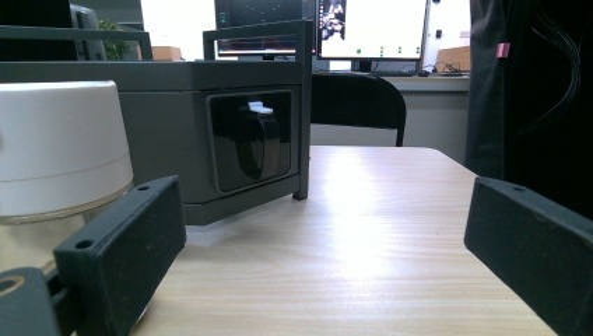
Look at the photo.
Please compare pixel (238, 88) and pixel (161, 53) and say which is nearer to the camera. pixel (238, 88)
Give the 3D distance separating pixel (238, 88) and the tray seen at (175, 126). 4.7 centimeters
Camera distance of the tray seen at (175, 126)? 19.0 centimeters
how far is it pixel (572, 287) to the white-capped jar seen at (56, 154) 15.0 centimeters
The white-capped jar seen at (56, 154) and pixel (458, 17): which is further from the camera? pixel (458, 17)
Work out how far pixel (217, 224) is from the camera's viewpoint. 23.7 centimeters
